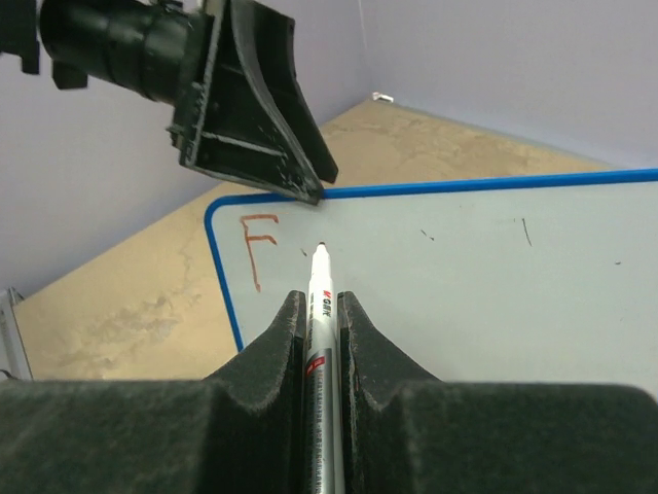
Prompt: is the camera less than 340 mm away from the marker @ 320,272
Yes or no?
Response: Yes.

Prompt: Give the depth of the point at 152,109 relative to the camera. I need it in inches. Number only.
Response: 26.4

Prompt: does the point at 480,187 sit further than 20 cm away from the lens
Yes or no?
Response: Yes.

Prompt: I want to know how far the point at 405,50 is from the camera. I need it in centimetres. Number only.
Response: 80.2

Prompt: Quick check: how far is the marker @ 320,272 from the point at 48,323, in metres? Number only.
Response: 0.563

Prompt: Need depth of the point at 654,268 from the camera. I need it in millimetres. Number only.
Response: 253

